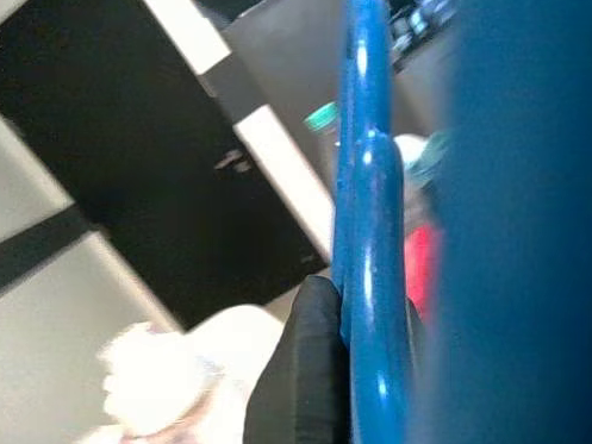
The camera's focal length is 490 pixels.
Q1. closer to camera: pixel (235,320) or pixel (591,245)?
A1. pixel (591,245)

